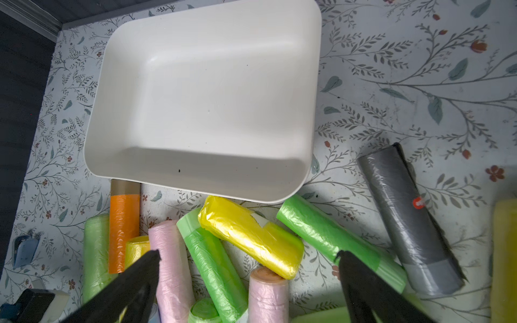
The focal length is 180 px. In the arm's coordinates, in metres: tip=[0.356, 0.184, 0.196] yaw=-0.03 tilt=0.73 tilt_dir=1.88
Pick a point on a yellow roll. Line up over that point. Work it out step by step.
Yellow roll: at (237, 225)
Going straight down, the gripper lands at: (284, 225)
Error right in the image ≈ -0.060 m
Error up in the image ≈ -0.001 m
Image right, in the arm's axes = (cos(yaw), sin(yaw)) = (cos(-0.03), sin(-0.03)) = (1.000, -0.030)
Image up, in the arm's axes = (-sin(yaw), cos(yaw)) = (0.030, 1.000)
Move = error right × image right + error up × image up = -0.060 × (1.000, -0.030) + (-0.001) × (0.030, 1.000) = (-0.060, 0.001) m
Target = tip + move = (0.356, 0.184) + (-0.060, 0.001) = (0.296, 0.185) m
Length of the move = √((-0.060)² + 0.001²) = 0.060 m
Lined up already (within 0.02 m)? 0.060 ≥ 0.02, so no
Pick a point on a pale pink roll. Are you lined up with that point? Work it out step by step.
Pale pink roll: at (268, 302)
Going straight down, the gripper lands at: (284, 225)
Error right in the image ≈ -0.021 m
Error up in the image ≈ -0.082 m
Image right, in the arm's axes = (cos(yaw), sin(yaw)) = (cos(-0.03), sin(-0.03)) = (1.000, -0.030)
Image up, in the arm's axes = (-sin(yaw), cos(yaw)) = (0.030, 1.000)
Move = error right × image right + error up × image up = -0.021 × (1.000, -0.030) + (-0.082) × (0.030, 1.000) = (-0.023, -0.081) m
Target = tip + move = (0.356, 0.184) + (-0.023, -0.081) = (0.333, 0.103) m
Length of the move = √((-0.023)² + (-0.081)²) = 0.084 m
Lined up (within 0.02 m)? 0.084 ≥ 0.02, so no
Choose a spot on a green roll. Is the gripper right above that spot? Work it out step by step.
Green roll: at (300, 216)
Going straight down, the gripper lands at: (284, 225)
Error right in the image ≈ 0.022 m
Error up in the image ≈ 0.013 m
Image right, in the arm's axes = (cos(yaw), sin(yaw)) = (cos(-0.03), sin(-0.03)) = (1.000, -0.030)
Image up, in the arm's axes = (-sin(yaw), cos(yaw)) = (0.030, 1.000)
Move = error right × image right + error up × image up = 0.022 × (1.000, -0.030) + 0.013 × (0.030, 1.000) = (0.022, 0.012) m
Target = tip + move = (0.356, 0.184) + (0.022, 0.012) = (0.378, 0.196) m
Length of the move = √(0.022² + 0.012²) = 0.025 m
Lined up (within 0.02 m)? 0.025 ≥ 0.02, so no
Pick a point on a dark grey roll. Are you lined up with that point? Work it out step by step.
Dark grey roll: at (426, 257)
Going straight down, the gripper lands at: (284, 225)
Error right in the image ≈ 0.147 m
Error up in the image ≈ -0.023 m
Image right, in the arm's axes = (cos(yaw), sin(yaw)) = (cos(-0.03), sin(-0.03)) = (1.000, -0.030)
Image up, in the arm's axes = (-sin(yaw), cos(yaw)) = (0.030, 1.000)
Move = error right × image right + error up × image up = 0.147 × (1.000, -0.030) + (-0.023) × (0.030, 1.000) = (0.146, -0.027) m
Target = tip + move = (0.356, 0.184) + (0.146, -0.027) = (0.502, 0.157) m
Length of the move = √(0.146² + (-0.027)²) = 0.148 m
Lined up (within 0.02 m)? 0.148 ≥ 0.02, so no
